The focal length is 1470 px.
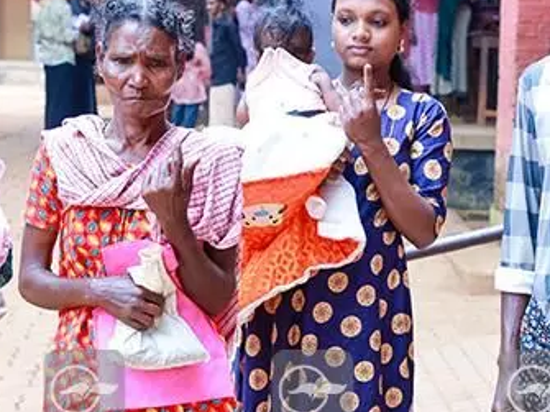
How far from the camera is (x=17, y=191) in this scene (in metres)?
14.3

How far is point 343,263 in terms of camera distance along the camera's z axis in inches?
132

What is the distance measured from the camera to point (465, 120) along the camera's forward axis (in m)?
13.7

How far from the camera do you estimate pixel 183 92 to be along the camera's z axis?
49.4 feet

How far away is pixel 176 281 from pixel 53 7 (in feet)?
36.5

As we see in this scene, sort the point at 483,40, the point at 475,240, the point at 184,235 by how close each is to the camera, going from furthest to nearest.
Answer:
the point at 483,40 > the point at 475,240 > the point at 184,235

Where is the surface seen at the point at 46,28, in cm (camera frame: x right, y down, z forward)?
(-208, -162, 1387)

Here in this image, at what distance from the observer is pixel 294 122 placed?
10.8 feet

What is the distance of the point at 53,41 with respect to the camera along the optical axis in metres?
13.8

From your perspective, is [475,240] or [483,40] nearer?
[475,240]

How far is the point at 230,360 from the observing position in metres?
3.25

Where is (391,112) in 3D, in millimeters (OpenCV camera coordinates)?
(269, -216, 3397)

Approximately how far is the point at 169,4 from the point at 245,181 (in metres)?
0.44

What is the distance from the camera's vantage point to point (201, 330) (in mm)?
3056

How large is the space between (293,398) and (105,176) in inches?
30.5

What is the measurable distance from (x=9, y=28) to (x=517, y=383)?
38.8m

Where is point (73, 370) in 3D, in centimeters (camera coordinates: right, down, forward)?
(-41, 33, 303)

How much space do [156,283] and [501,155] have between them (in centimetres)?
751

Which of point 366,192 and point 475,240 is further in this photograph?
point 475,240

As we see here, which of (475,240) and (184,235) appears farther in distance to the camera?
(475,240)

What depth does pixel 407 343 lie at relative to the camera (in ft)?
11.5

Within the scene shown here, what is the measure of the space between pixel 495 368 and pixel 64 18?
869 cm

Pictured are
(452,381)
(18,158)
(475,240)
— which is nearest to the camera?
(475,240)
